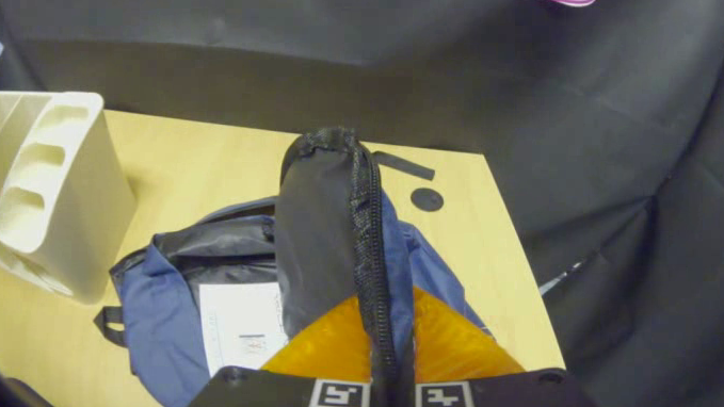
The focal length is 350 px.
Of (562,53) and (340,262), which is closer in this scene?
(340,262)

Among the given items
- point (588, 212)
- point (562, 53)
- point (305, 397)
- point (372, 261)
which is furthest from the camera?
point (588, 212)

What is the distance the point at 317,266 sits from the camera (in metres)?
0.15

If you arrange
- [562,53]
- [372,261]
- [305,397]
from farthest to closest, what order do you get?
[562,53] → [372,261] → [305,397]

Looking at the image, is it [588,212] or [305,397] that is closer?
[305,397]

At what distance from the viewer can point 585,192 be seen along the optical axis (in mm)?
641

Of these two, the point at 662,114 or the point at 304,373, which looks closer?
the point at 304,373

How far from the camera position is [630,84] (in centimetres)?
44.9

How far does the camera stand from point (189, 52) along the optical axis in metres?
0.51

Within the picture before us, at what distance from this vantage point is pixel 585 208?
2.206 ft

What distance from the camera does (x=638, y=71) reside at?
16.86 inches

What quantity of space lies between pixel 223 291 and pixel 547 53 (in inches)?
23.22

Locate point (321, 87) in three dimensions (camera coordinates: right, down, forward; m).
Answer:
(-0.069, -0.216, 0.551)

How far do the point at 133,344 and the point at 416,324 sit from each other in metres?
0.35

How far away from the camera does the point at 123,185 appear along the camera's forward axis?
16.50 inches

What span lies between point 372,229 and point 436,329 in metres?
0.05

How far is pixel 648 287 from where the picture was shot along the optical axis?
568mm

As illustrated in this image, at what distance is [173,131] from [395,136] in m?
0.44

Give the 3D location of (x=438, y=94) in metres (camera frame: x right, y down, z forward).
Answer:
(0.127, -0.206, 0.548)

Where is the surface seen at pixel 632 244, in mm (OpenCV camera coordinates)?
(621, 128, 635)

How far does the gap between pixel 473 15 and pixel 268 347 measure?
1.783 ft

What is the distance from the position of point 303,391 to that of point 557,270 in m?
0.95

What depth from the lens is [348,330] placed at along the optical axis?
0.362 ft
